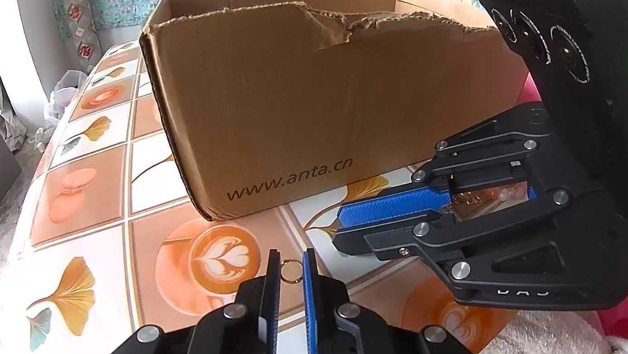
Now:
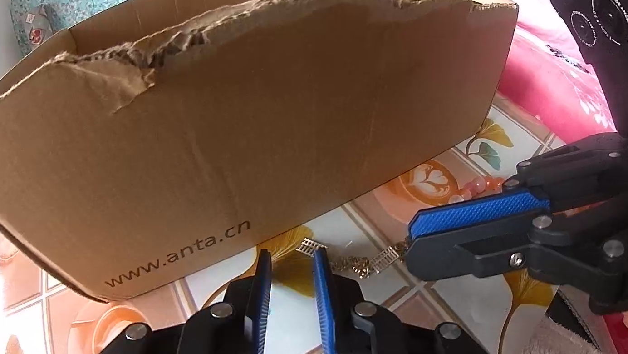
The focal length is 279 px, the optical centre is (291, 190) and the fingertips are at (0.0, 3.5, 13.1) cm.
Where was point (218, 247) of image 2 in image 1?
[323, 178]
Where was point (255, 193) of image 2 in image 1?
[364, 136]
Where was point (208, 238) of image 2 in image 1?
[322, 167]
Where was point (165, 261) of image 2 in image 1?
[285, 181]
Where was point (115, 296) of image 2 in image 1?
[226, 212]
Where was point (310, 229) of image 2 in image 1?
[385, 179]
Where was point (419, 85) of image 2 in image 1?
[468, 83]
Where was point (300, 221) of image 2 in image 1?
[379, 171]
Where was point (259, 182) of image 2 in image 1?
[370, 128]
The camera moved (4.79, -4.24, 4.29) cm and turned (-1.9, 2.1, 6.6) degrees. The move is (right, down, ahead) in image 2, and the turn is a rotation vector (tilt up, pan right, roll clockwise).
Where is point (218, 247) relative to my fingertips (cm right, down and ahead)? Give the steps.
Match in image 1: (323, 178)
Lens distortion: small
Corrected for the turn = (323, 178) rotated by (1.9, -2.1, -6.6) degrees = (311, 166)
Disparity in x = 311 - 218 = 93 px
Pixels from centre = 311 - 291 = 20 px
Depth = (focal length × move right - pixels from centre × move ahead) / disparity = (279 × 4.79 - 20 × 4.29) / 93 = (1336.41 - 85.8) / 93 = 1250.61 / 93 = 13.4 cm
Right of the camera ≈ -3.7 cm
Down from the camera ≈ 2.9 cm
From the fingertips = (right, down, depth) - fingertips = (-3.7, 2.9, 13.4) - (0.0, 3.5, 13.1) = (-3.7, -0.6, 0.3) cm
Between the fingers? maybe
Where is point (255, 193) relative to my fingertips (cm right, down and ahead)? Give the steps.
Match in image 1: (364, 136)
Lens distortion: small
Corrected for the turn = (364, 136) rotated by (1.9, -2.1, -6.6) degrees = (347, 119)
Disparity in x = 347 - 255 = 92 px
Pixels from centre = 347 - 291 = 56 px
Depth = (focal length × move right - pixels from centre × move ahead) / disparity = (279 × 4.79 - 56 × 4.29) / 92 = (1336.41 - 240.24) / 92 = 1096.17 / 92 = 11.9 cm
Right of the camera = (x - centre x) × depth / focal length = (255 - 291) × 11.9 / 279 = -1.5 cm
Down from the camera = (y - centre y) × depth / focal length = (193 - 190) × 11.9 / 279 = 0.1 cm
From the fingertips = (right, down, depth) - fingertips = (-1.5, 0.1, 11.9) - (0.0, 3.5, 13.1) = (-1.5, -3.4, -1.2) cm
Between the fingers? no
